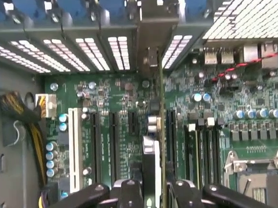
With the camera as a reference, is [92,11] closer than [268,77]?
Yes

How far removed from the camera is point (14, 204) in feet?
0.53

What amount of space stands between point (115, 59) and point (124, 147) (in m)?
0.10

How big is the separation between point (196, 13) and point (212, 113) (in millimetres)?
130

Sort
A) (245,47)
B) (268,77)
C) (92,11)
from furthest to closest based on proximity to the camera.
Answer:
1. (268,77)
2. (245,47)
3. (92,11)

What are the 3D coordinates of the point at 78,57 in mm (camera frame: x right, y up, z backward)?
(-51, 40, -162)

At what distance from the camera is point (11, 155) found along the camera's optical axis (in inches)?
6.34

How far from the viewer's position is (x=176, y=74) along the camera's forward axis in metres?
0.21

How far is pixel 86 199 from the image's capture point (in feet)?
0.28

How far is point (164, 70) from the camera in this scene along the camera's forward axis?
0.21 m

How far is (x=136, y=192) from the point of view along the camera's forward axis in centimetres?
9.2

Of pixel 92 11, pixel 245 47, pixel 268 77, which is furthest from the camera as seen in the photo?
pixel 268 77

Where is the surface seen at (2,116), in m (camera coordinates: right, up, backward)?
(-0.110, -0.010, -0.152)

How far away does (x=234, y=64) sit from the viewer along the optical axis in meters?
0.21

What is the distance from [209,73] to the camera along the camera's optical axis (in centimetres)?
21.6

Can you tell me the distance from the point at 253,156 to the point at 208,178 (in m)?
0.06

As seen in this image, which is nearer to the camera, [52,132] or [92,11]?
[92,11]

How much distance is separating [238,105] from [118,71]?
0.14m

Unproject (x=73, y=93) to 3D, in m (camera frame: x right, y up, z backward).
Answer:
(-0.074, 0.012, -0.213)

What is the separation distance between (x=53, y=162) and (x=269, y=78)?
0.26m

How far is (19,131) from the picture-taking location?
17.2cm

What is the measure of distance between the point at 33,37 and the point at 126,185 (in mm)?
106

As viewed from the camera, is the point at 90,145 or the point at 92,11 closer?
the point at 92,11
